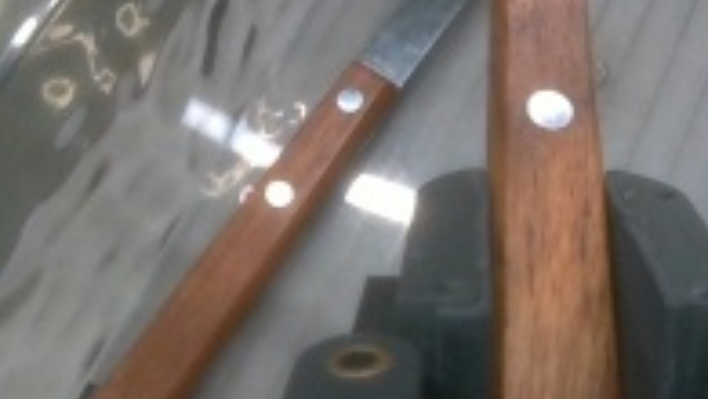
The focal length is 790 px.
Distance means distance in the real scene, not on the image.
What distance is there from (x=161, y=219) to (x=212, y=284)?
0.066 ft

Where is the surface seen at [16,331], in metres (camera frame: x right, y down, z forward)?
(-0.060, 0.024, 0.154)

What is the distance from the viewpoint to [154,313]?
186mm

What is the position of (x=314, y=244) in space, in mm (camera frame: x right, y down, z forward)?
(-8, 10, 187)

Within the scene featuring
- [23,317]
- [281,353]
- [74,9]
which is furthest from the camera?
[281,353]

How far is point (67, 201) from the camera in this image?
152 millimetres

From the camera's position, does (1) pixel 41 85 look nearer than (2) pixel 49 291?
Yes

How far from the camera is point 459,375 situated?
2.78 inches

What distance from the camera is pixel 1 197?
0.14 m

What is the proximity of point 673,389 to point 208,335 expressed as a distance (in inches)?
4.88

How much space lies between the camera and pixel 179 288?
7.06 inches

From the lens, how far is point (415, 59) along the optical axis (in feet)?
0.61

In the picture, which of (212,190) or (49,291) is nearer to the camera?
(49,291)

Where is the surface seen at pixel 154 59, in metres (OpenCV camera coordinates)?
(-0.037, -0.026, 0.155)

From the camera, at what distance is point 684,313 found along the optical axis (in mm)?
66

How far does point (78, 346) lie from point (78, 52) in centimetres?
6.9

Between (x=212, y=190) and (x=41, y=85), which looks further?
(x=212, y=190)

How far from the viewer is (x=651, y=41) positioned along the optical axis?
189mm

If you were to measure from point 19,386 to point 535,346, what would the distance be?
0.12m

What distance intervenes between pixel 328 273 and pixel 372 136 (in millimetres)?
35

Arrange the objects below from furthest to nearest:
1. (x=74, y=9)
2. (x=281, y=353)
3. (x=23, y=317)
(x=281, y=353)
(x=23, y=317)
(x=74, y=9)

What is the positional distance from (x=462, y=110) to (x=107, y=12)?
0.284ft

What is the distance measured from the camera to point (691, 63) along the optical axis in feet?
0.61
